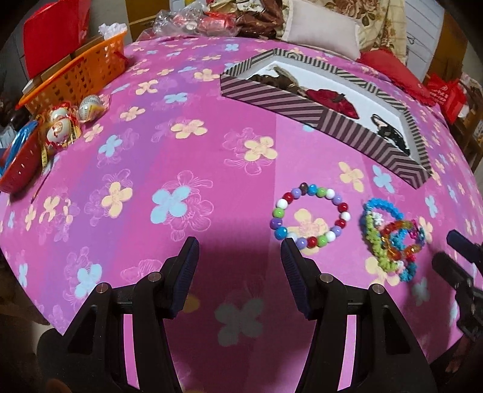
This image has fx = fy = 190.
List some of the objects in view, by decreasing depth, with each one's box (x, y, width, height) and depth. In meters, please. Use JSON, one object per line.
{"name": "striped box", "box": [220, 48, 211, 141], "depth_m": 0.201}
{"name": "colorful beaded bracelet", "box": [270, 182, 80, 68], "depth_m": 0.141}

